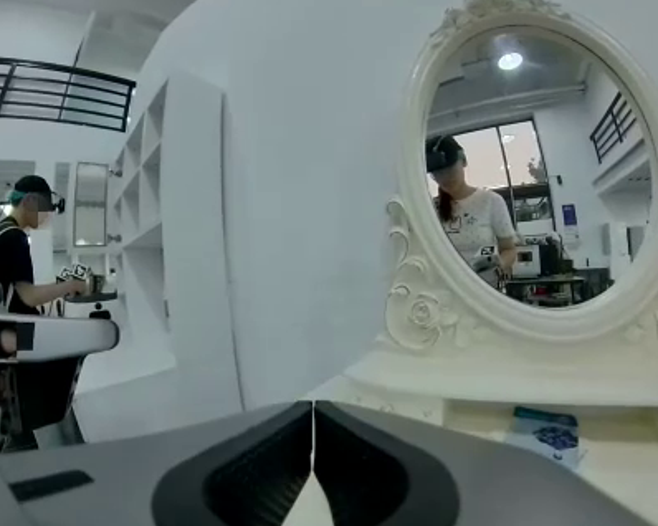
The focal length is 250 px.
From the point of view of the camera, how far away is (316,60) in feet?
2.140

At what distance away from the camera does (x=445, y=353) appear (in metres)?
0.443

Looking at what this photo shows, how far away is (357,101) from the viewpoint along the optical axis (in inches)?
22.86

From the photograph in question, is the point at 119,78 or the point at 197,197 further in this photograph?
the point at 119,78

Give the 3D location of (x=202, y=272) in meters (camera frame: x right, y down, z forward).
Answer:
(-0.461, 0.030, 0.847)

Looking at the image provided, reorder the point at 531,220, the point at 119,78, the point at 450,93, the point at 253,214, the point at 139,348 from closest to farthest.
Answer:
the point at 531,220, the point at 450,93, the point at 253,214, the point at 139,348, the point at 119,78

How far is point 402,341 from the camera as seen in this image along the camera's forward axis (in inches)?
19.34

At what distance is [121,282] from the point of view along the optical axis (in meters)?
1.230

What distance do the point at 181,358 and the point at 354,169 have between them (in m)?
0.815

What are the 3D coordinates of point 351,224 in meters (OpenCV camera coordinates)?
(0.055, -0.094, 0.605)

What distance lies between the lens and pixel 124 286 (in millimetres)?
1143

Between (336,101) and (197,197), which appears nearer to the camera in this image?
(336,101)

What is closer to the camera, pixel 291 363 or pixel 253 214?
pixel 291 363

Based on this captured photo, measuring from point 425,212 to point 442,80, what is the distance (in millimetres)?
297

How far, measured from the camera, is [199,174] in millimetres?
859

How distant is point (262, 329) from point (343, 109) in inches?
28.37

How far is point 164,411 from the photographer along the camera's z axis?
2.185ft

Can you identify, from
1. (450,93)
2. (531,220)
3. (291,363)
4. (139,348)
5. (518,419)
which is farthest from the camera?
(139,348)

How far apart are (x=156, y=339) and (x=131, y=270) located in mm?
454

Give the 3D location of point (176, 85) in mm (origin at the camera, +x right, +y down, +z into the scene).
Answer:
(-592, -719, 781)

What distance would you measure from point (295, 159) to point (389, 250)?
1.299 ft

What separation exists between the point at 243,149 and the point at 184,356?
78.3 cm

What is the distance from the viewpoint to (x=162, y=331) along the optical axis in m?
1.205
